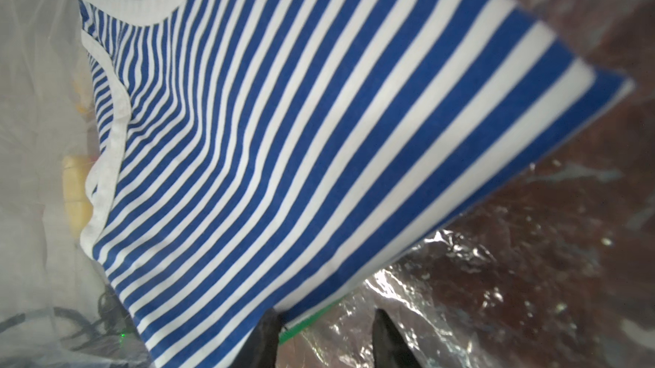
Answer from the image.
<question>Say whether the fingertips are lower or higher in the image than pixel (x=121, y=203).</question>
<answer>lower</answer>
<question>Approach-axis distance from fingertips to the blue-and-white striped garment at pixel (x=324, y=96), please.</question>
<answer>2.3 cm</answer>
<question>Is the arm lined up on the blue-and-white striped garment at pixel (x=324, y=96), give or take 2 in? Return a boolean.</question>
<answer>false</answer>
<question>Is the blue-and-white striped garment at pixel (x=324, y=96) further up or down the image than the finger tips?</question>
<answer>up</answer>
